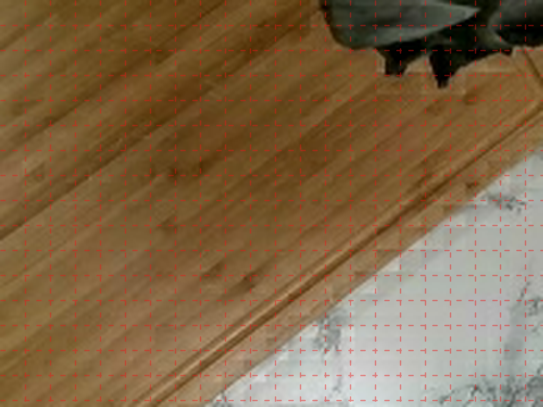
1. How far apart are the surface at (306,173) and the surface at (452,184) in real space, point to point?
I get 3.1 inches.
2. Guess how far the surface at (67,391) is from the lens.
About 17.4 inches from the camera.
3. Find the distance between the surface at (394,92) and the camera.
It's about 18.6 inches away.
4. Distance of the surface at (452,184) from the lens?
18.2 inches.
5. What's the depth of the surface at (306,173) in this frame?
It's about 18.2 inches away.
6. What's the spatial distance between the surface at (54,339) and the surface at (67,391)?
Straight line: 1.1 inches.
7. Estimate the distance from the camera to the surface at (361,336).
Roughly 18.0 inches from the viewpoint.
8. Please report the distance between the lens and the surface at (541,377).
Estimated at 18.0 inches.
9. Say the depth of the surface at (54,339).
About 17.5 inches.
